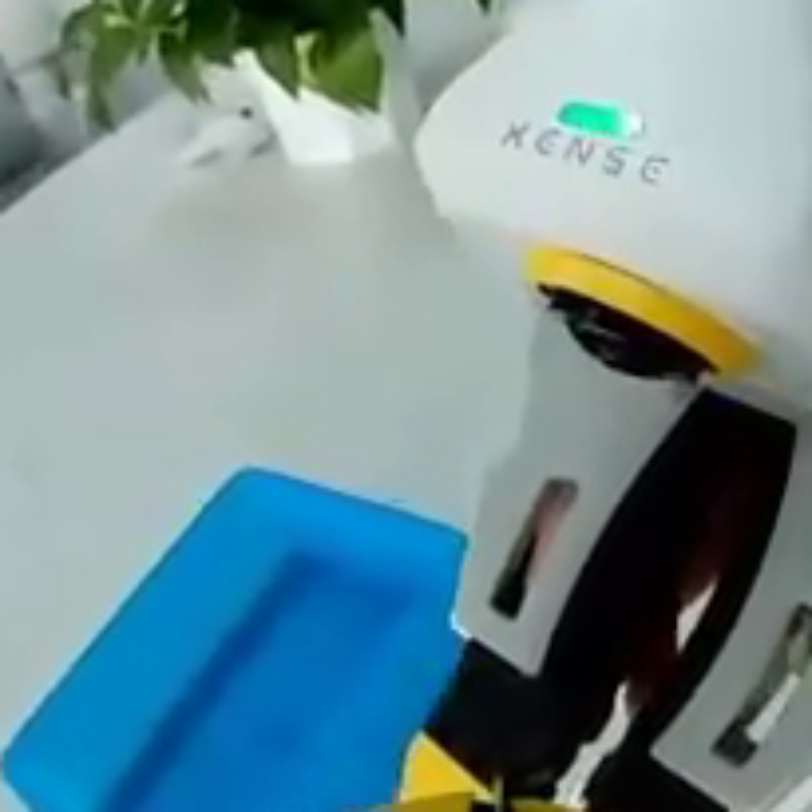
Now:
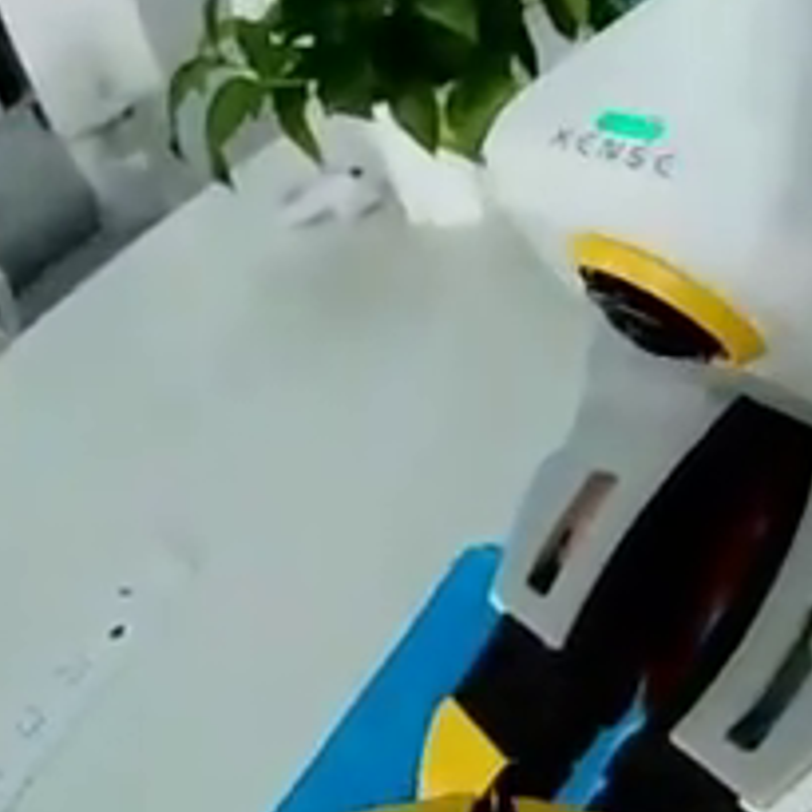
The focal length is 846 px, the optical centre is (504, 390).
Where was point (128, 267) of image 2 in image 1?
[29, 207]
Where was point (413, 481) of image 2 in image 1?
[240, 413]
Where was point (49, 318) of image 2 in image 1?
out of view
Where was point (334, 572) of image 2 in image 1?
[159, 495]
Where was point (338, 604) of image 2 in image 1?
[157, 524]
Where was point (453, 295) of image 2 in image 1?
[313, 236]
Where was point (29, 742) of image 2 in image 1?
out of view
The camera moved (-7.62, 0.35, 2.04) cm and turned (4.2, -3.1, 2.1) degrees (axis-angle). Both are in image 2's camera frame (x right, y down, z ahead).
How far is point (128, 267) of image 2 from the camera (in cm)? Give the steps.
Match in image 1: (29, 207)
Lens distortion: too large to triangulate
Estimated depth ≈ 92.3 cm
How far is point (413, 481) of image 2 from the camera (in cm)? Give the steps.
Match in image 1: (240, 413)
Lens distortion: too large to triangulate
Estimated depth ≈ 45.5 cm
